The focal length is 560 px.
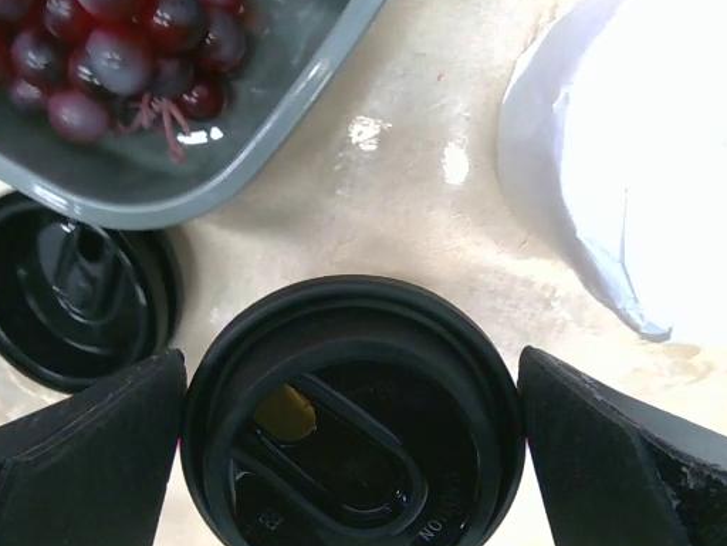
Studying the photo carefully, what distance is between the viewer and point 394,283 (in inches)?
5.27

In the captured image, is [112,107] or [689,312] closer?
[689,312]

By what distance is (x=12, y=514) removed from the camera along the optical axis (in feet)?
0.234

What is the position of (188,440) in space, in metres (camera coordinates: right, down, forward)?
(-0.043, 0.041, 0.134)

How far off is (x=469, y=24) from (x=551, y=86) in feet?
0.311

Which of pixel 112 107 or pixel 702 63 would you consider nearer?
pixel 702 63

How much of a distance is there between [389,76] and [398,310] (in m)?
0.133

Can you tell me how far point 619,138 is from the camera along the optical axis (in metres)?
0.124

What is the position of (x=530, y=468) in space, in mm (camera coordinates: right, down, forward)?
(79, 93, 262)

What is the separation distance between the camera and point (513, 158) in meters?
0.193

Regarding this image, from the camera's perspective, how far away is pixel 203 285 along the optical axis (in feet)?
0.838

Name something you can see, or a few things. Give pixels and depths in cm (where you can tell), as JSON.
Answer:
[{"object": "fruit tray", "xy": [247, 130]}, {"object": "takeout coffee", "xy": [354, 457], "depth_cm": 13.5}]

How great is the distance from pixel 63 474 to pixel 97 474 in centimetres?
1.2

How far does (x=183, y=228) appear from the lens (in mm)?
250

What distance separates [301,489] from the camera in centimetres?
13.3

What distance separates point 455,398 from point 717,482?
0.063 metres

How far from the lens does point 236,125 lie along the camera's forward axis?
23.5 centimetres

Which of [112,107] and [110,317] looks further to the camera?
[110,317]
